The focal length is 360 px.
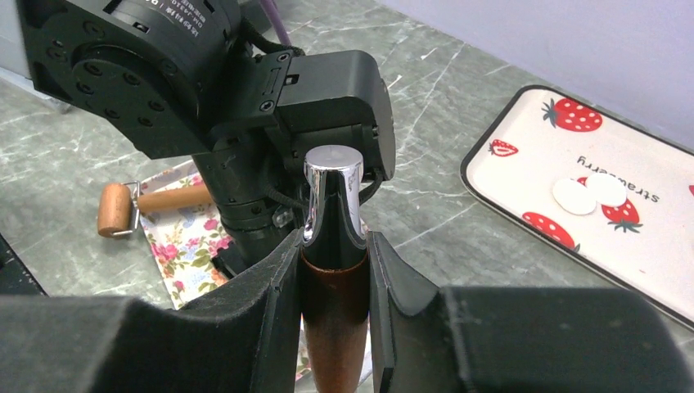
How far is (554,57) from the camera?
22.66 inches

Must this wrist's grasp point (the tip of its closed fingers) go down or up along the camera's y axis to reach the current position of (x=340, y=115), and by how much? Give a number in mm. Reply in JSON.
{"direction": "up", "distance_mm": 56}

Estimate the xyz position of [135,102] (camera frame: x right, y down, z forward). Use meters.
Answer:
(-0.092, -0.039, 0.149)

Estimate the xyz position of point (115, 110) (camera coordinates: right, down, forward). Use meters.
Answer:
(-0.103, -0.036, 0.153)

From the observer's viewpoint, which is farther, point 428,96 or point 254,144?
point 428,96

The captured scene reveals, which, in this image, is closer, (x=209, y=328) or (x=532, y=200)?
(x=209, y=328)

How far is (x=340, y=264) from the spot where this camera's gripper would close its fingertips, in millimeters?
39

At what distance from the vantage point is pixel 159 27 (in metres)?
0.137

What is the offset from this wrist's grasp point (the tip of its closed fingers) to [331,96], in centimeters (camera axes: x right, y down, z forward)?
(-0.4, -6.4, 1.3)

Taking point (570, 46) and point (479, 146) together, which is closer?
point (479, 146)

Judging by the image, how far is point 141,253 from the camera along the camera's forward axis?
0.398 meters

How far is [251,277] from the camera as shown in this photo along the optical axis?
94 mm

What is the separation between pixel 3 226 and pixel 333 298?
1.626ft

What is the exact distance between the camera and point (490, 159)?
489 mm

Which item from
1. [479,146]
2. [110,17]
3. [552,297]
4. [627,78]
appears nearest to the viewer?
[552,297]

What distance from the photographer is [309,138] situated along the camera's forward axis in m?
0.181

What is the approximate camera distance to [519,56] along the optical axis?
61.0 centimetres

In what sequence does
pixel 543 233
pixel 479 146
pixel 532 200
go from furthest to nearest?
pixel 479 146 → pixel 532 200 → pixel 543 233

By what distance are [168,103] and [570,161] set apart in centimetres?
51.6

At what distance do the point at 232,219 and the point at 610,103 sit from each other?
62.1 cm

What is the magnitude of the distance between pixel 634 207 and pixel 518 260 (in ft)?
0.618

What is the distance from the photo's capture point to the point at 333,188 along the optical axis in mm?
99

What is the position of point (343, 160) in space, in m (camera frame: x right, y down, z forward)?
(-0.003, -0.010, 0.103)

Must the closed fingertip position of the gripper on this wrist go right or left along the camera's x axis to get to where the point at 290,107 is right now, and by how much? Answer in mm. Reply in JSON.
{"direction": "left", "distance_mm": 24}

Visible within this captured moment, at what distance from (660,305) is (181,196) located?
0.544 metres

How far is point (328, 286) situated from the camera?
0.377ft

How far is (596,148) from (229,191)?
52.5 centimetres
